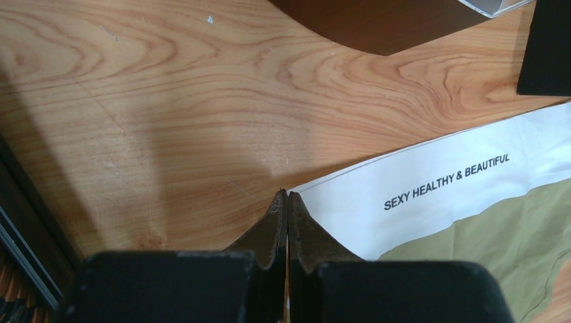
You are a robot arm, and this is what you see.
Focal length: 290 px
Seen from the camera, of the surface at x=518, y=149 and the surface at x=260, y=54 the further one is the surface at x=518, y=149.
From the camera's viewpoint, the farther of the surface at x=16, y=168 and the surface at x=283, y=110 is the surface at x=283, y=110.
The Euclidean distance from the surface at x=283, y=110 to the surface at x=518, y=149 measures eight inches.
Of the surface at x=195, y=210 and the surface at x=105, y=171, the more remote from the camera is the surface at x=195, y=210.
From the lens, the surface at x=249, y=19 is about five inches away.
